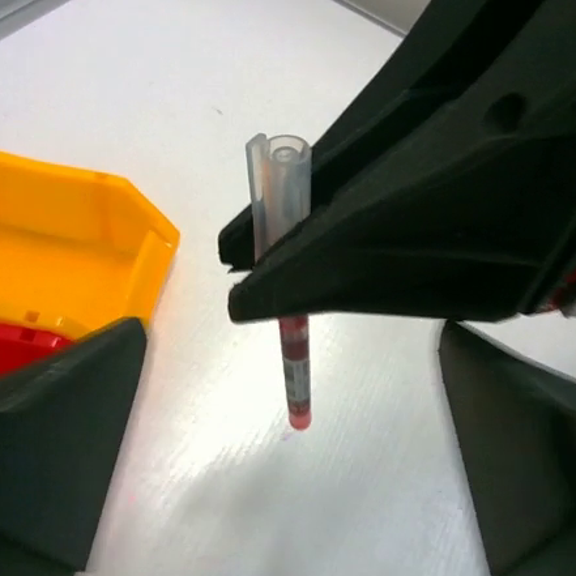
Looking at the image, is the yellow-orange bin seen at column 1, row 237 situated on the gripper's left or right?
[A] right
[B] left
[B]
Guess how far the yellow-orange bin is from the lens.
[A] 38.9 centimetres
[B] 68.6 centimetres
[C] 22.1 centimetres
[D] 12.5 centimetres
[A]
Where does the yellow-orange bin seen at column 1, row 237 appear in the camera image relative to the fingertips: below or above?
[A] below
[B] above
[B]
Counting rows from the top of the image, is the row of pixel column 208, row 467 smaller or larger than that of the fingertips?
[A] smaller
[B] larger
[B]
